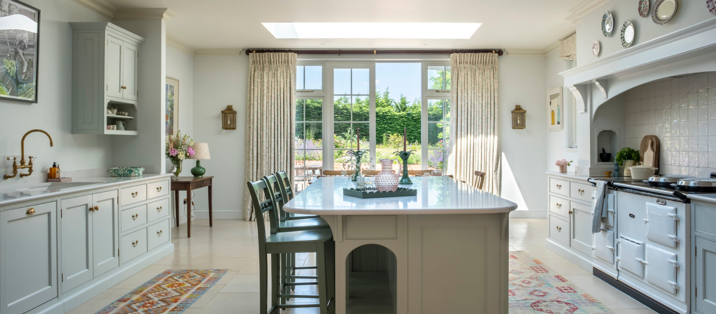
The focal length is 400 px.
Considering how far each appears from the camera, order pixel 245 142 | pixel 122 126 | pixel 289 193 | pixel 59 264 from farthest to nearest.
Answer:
1. pixel 245 142
2. pixel 122 126
3. pixel 289 193
4. pixel 59 264

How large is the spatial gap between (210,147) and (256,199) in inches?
163

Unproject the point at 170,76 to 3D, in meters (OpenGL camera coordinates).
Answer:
(-2.55, 1.10, -5.41)

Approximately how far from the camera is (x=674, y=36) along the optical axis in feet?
8.86

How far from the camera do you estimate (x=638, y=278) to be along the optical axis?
2.89 metres

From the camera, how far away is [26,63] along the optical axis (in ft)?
10.1

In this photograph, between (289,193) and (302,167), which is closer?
(289,193)

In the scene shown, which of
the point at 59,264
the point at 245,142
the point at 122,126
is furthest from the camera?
the point at 245,142

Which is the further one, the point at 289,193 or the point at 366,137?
the point at 366,137

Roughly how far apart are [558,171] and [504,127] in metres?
1.86

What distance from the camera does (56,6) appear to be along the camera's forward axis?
11.4 feet

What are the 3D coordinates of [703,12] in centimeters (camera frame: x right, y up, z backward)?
(228, 96, -262)

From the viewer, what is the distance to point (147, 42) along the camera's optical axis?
4254mm

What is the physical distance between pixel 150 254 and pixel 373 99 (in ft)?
12.2

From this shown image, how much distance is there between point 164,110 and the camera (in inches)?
171

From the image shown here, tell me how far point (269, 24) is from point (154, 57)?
1.46m

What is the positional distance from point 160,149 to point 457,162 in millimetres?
4017

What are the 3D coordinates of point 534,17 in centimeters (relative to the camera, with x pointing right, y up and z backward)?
(202, 160, -454)

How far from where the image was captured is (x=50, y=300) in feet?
8.52

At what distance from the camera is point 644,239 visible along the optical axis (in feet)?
9.35

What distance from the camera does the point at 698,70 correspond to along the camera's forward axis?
268cm

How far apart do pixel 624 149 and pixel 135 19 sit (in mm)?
5140
